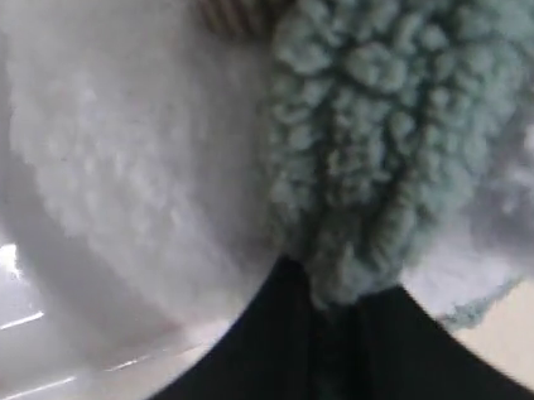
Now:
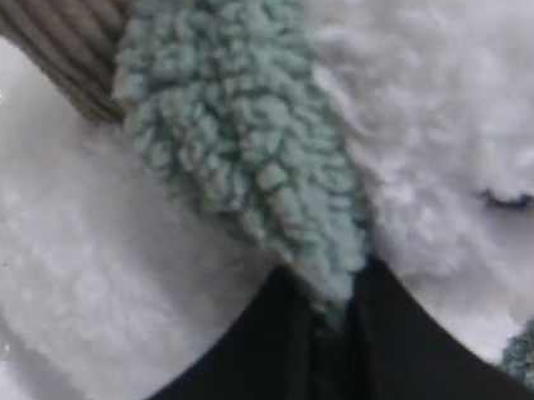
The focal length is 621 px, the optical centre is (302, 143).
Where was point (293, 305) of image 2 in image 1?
on the gripper
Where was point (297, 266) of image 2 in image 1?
moved
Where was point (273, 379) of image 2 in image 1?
on the gripper
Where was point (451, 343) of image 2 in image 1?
on the gripper
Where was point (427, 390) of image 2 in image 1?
on the gripper
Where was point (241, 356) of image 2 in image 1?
on the gripper
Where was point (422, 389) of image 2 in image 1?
on the gripper
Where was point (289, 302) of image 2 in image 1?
on the gripper
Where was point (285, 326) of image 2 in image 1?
on the gripper
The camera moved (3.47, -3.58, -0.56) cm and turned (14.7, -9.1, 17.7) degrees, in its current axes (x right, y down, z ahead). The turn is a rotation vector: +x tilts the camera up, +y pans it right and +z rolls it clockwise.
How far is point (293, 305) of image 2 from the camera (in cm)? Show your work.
In image 1: it moves with the camera, so can't triangulate
Depth by eye ≈ 9.1 cm
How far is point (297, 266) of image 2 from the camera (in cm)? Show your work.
In image 1: it moved, so can't triangulate
Depth by eye ≈ 9.7 cm
